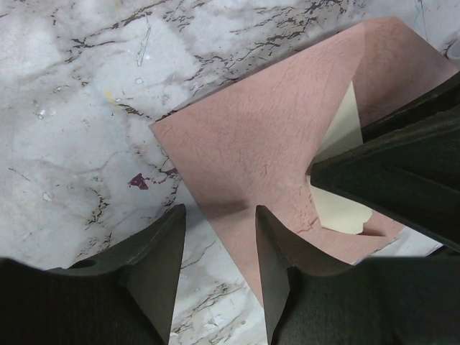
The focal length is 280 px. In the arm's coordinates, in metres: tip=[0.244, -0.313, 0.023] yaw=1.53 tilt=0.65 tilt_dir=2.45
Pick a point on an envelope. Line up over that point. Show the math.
Envelope: at (241, 146)
Where the gripper would land: (213, 204)
Error right in the image ≈ 0.015 m
Error up in the image ≈ 0.033 m
Image right, in the arm's axes = (cos(yaw), sin(yaw)) = (cos(1.53), sin(1.53)) = (0.041, 0.999)
Image up, in the arm's axes = (-sin(yaw), cos(yaw)) = (-0.999, 0.041)
Move = error right * image right + error up * image up = 0.015 * (0.041, 0.999) + 0.033 * (-0.999, 0.041) = (-0.032, 0.016) m
Target = tip + move = (0.244, -0.313) + (-0.032, 0.016) = (0.212, -0.297) m
Distance to move = sqrt((-0.032)^2 + 0.016^2) = 0.036 m
Already lined up (within 0.02 m)? 0.036 >= 0.02, so no
